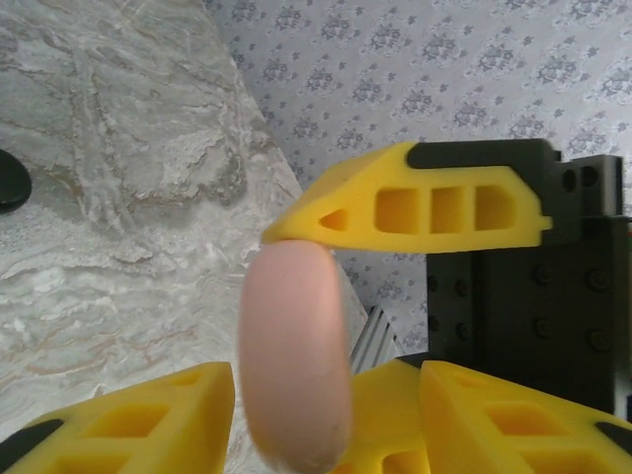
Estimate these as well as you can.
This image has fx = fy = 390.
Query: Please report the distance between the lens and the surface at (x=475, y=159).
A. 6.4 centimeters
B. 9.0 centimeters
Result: B. 9.0 centimeters
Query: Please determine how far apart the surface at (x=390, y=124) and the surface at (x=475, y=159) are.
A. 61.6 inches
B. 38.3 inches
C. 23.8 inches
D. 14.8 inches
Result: C. 23.8 inches
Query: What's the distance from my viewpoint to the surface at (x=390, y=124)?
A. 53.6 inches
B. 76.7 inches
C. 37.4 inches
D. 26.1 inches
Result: D. 26.1 inches
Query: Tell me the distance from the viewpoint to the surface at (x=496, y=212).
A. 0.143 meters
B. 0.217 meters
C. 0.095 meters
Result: C. 0.095 meters
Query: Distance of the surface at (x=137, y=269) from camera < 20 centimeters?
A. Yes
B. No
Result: B. No
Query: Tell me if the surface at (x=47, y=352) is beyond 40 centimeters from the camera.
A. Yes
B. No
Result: B. No
